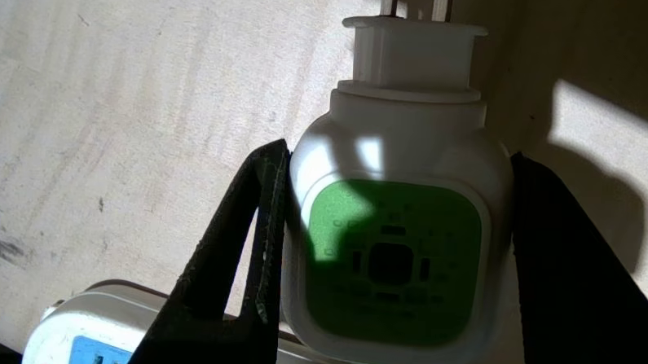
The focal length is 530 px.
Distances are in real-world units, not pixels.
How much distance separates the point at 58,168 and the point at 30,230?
29 mm

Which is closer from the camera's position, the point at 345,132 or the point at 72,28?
the point at 345,132

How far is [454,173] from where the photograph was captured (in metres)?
0.10

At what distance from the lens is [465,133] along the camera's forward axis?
0.357ft

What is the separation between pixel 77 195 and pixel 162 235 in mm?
37

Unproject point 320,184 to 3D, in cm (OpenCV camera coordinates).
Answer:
(-0.1, 0.1, 10.8)

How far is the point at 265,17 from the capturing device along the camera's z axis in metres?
0.18

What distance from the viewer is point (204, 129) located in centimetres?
19.4

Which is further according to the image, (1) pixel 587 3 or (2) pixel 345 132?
(1) pixel 587 3

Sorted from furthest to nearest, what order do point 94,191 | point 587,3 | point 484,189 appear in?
point 94,191 > point 587,3 > point 484,189

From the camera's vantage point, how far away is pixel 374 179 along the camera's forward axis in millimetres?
106

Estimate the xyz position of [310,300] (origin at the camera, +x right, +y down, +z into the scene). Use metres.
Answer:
(-0.002, 0.024, 0.106)

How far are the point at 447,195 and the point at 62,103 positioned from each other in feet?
0.53

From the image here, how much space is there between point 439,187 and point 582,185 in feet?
0.31

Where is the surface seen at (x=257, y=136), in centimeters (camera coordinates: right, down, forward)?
(-2.3, -1.6, 19.0)

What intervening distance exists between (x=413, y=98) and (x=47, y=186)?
0.539ft

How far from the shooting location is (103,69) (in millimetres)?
197

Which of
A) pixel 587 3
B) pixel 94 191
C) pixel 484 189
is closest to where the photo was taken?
pixel 484 189

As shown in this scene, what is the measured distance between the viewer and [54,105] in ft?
0.67

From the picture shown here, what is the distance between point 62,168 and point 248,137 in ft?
0.25

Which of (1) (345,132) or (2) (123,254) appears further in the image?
(2) (123,254)

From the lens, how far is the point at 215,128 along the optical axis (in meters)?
0.19

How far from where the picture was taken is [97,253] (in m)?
0.21
